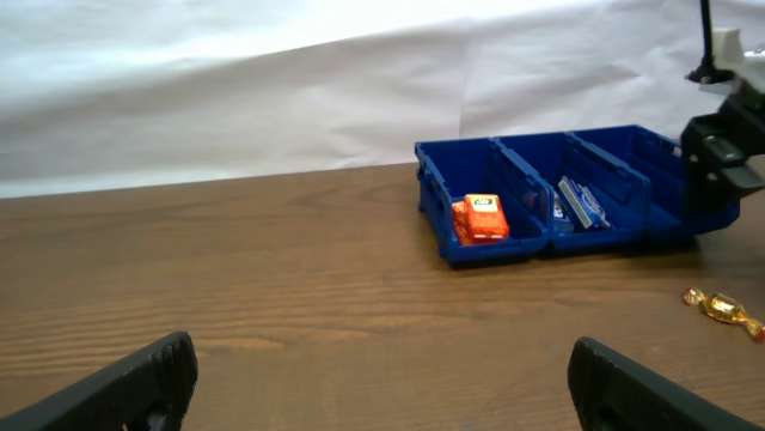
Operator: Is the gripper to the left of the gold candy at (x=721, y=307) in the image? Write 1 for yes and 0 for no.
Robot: 1
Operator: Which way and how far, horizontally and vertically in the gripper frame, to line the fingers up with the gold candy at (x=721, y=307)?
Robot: 27.7 cm to the right, 13.6 cm down
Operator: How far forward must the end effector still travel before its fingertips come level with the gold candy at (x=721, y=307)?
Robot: Around 20.1 cm
